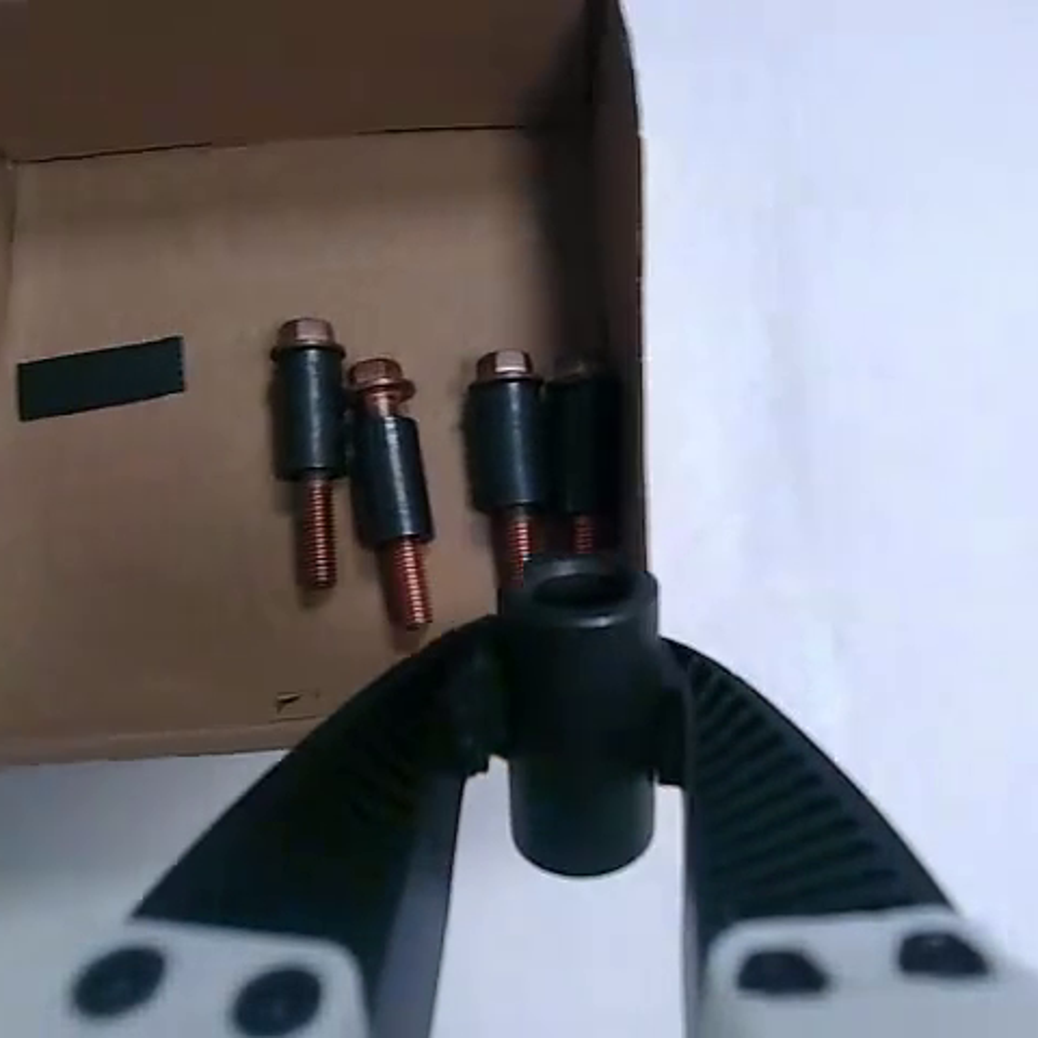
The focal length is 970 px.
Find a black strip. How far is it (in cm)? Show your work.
Pixel: (102, 379)
Edges: (18, 393), (183, 365)
Apparent size = sqrt((183 - 18)^2 + (393 - 365)^2) = 167 px
Real size: about 4.7 cm
Depth = focal length * real size / apparent size = 970 * 4.7 / 167 = 27.3 cm
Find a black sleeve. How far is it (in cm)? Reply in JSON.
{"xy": [582, 757], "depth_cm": 12.6}
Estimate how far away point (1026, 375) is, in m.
0.269
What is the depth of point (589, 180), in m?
0.283
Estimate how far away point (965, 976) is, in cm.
7.6
